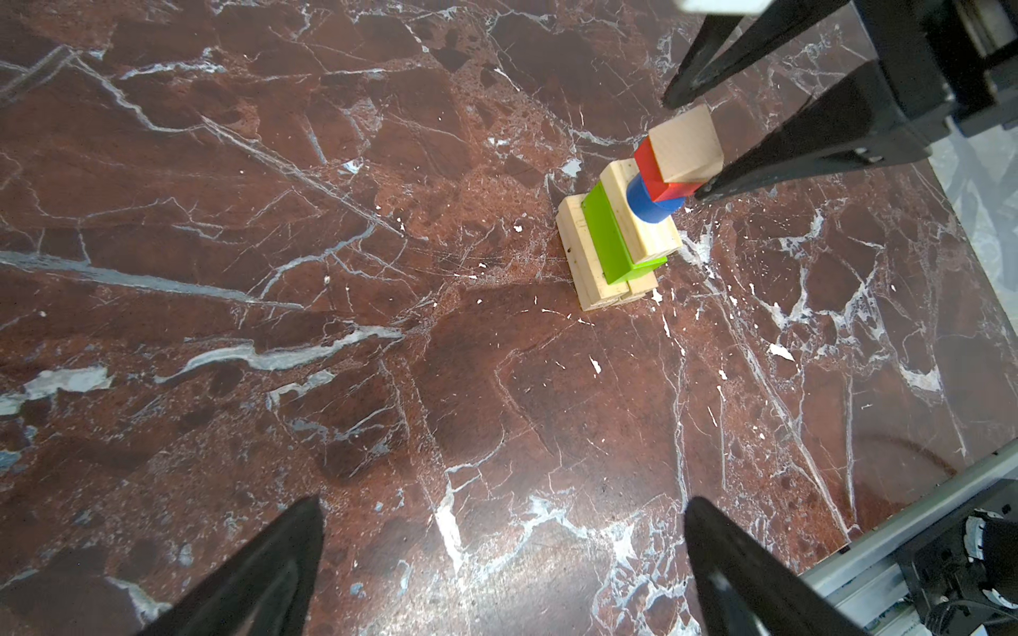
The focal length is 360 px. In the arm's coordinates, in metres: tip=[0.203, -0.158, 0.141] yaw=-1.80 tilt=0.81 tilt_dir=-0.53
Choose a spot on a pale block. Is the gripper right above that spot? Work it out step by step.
Pale block: at (652, 239)
Going straight down, the gripper lands at: (438, 474)
Error right in the image ≈ 0.110 m
Error up in the image ≈ 0.125 m
Image right, in the arm's axes = (cos(yaw), sin(yaw)) = (cos(-1.80), sin(-1.80)) = (-0.227, -0.974)
Image up, in the arm's axes = (-sin(yaw), cos(yaw)) = (0.974, -0.227)
Move = error right × image right + error up × image up = 0.110 × (-0.227, -0.974) + 0.125 × (0.974, -0.227) = (0.097, -0.136) m
Goal = tip + move = (0.203, -0.158) + (0.097, -0.136) = (0.300, -0.294) m
Distance to move = √(0.097² + (-0.136)²) = 0.167 m
Lined up (within 0.02 m)? 0.167 ≥ 0.02, so no
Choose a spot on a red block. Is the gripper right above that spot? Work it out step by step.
Red block: at (663, 191)
Going straight down, the gripper lands at: (438, 474)
Error right in the image ≈ 0.099 m
Error up in the image ≈ 0.137 m
Image right, in the arm's axes = (cos(yaw), sin(yaw)) = (cos(-1.80), sin(-1.80)) = (-0.227, -0.974)
Image up, in the arm's axes = (-sin(yaw), cos(yaw)) = (0.974, -0.227)
Move = error right × image right + error up × image up = 0.099 × (-0.227, -0.974) + 0.137 × (0.974, -0.227) = (0.111, -0.128) m
Goal = tip + move = (0.203, -0.158) + (0.111, -0.128) = (0.314, -0.286) m
Distance to move = √(0.111² + (-0.128)²) = 0.169 m
Lined up (within 0.02 m)? 0.169 ≥ 0.02, so no
